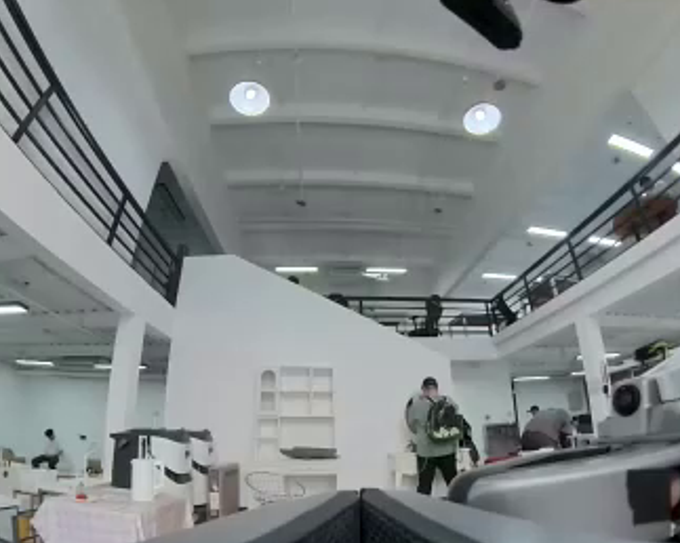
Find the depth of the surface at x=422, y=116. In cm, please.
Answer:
508.1cm
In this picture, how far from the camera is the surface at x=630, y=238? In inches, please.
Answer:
132.0in
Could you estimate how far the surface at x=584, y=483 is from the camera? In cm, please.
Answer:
7.1cm
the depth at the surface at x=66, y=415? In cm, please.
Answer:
436.4cm
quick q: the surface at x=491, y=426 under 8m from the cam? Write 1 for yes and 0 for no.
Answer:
1
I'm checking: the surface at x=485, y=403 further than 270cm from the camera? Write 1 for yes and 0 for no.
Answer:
1
